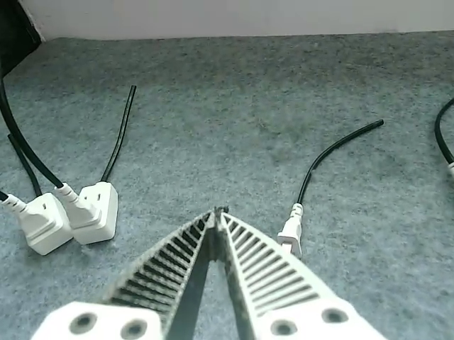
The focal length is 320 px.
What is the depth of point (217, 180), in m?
0.282
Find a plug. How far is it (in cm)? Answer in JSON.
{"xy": [92, 210], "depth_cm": 24.3}
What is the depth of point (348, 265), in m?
0.217
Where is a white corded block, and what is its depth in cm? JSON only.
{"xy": [289, 237], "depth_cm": 21.3}
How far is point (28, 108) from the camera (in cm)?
40.4
